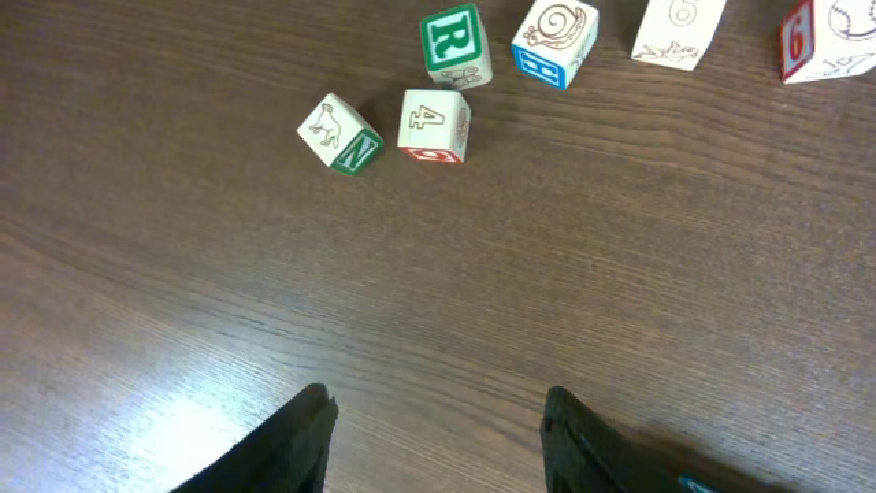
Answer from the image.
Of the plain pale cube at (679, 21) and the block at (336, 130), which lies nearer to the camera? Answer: the plain pale cube
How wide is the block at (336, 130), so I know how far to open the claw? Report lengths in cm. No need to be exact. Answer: 4 centimetres
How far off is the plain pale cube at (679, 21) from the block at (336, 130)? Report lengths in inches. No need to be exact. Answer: 7 inches
